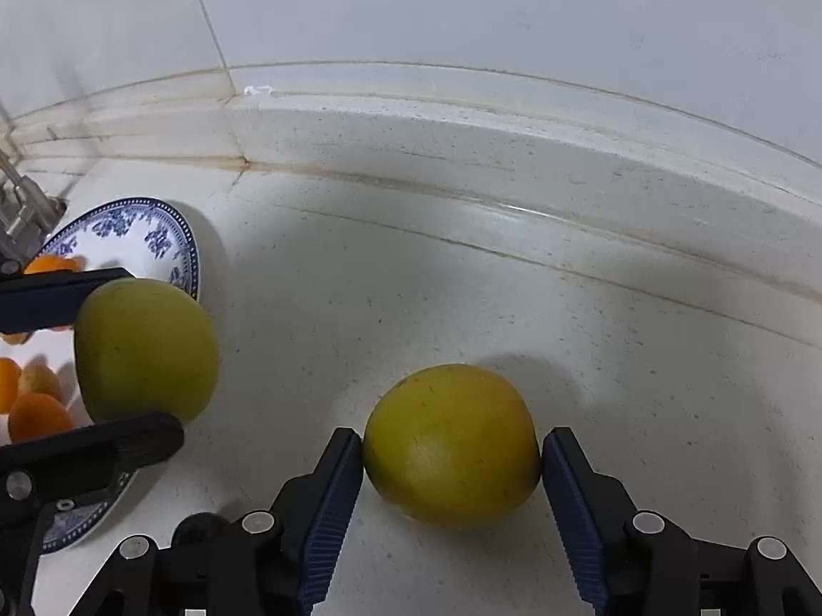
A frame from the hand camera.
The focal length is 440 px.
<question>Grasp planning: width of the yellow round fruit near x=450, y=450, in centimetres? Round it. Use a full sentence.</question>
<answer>The width across the yellow round fruit near x=450, y=450 works out to 5 centimetres.</answer>
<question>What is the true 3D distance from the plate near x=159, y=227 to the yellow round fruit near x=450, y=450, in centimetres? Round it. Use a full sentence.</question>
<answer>The segment joining the plate near x=159, y=227 and the yellow round fruit near x=450, y=450 has a length of 21 centimetres.</answer>
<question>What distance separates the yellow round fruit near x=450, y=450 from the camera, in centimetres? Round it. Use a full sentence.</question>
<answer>The yellow round fruit near x=450, y=450 has a depth from the camera of 10 centimetres.</answer>
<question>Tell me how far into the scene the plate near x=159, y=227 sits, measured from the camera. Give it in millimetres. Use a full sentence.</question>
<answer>Looking through the camera, the plate near x=159, y=227 is about 202 millimetres away.</answer>
